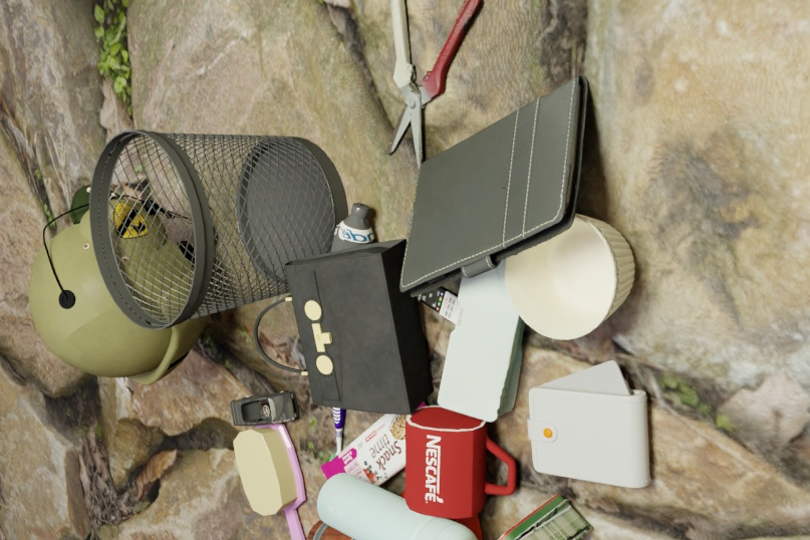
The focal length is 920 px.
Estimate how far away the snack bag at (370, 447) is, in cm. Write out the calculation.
Edge pixels: (330, 478), (405, 415)
True span ≈ 11.7 cm
Span in pixels = √((405 - 330)² + (478 - 415)²) = 98 px
Depth = focal length · true span / span in pixels = 920 · 11.7 / 98 = 109.8 cm
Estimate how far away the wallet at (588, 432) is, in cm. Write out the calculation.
Edge pixels: (612, 360), (612, 486)
True span ≈ 11.8 cm
Span in pixels = 486 - 360 = 126 px
Depth = focal length · true span / span in pixels = 920 · 11.8 / 126 = 86.2 cm
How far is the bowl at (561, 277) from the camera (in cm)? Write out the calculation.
Edge pixels: (519, 315), (630, 244)
True span ≈ 11.9 cm
Span in pixels = √((630 - 519)² + (315 - 244)²) = 132 px
Depth = focal length · true span / span in pixels = 920 · 11.9 / 132 = 82.9 cm
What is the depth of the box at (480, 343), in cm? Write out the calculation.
Edge pixels: (503, 263), (472, 417)
True span ≈ 15.6 cm
Span in pixels = √((503 - 472)² + (417 - 263)²) = 157 px
Depth = focal length · true span / span in pixels = 920 · 15.6 / 157 = 91.4 cm
